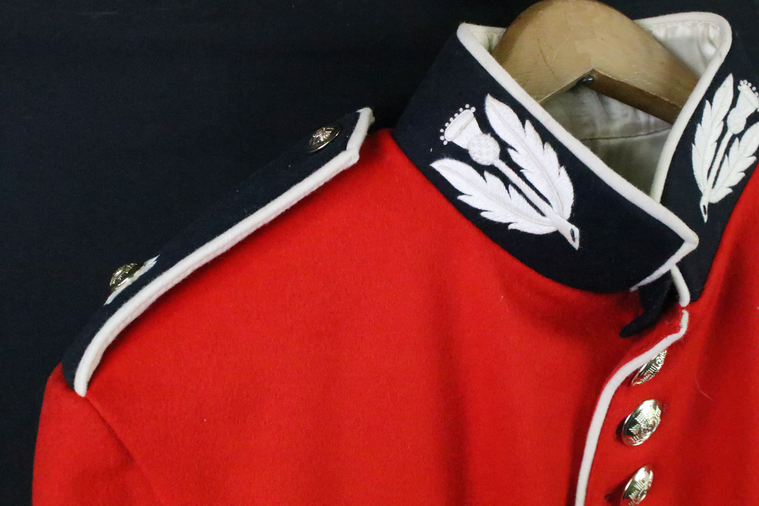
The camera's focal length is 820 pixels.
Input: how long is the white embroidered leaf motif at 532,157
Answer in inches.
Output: 2.0
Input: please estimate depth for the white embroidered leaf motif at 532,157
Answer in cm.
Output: 29.0
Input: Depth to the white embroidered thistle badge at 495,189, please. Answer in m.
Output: 0.298
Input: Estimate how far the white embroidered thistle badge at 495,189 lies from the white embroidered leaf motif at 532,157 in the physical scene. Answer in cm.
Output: 1.8
